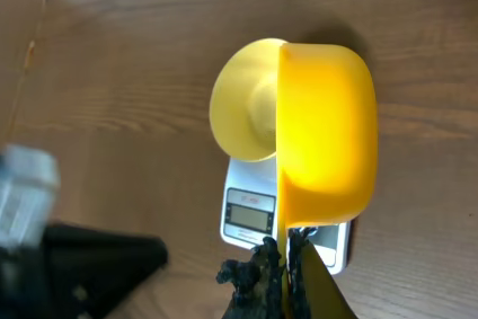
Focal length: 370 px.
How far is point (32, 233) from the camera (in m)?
0.196
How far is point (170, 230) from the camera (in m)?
0.490
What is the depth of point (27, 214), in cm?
19.0
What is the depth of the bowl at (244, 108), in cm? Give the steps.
Real size ≈ 11.4 cm
Opposite edges: (239, 159), (250, 43)
Size in the image = √((250 − 239)² + (159 − 43)²) = 117 px
Depth = focal length × real size / size in the image = 370 × 11.4 / 117 = 36.1 cm
